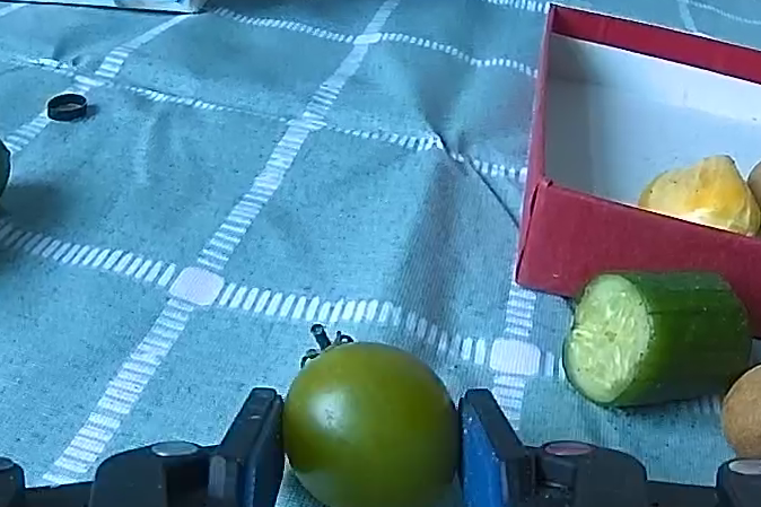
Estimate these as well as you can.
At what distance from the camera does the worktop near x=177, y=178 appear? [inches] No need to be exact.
I'd estimate 11 inches.
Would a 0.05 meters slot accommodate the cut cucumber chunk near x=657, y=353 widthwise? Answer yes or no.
yes
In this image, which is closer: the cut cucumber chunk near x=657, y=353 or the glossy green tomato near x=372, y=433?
That's the glossy green tomato.
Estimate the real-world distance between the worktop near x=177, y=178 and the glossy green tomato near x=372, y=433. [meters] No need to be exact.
It comes to 0.16 meters.
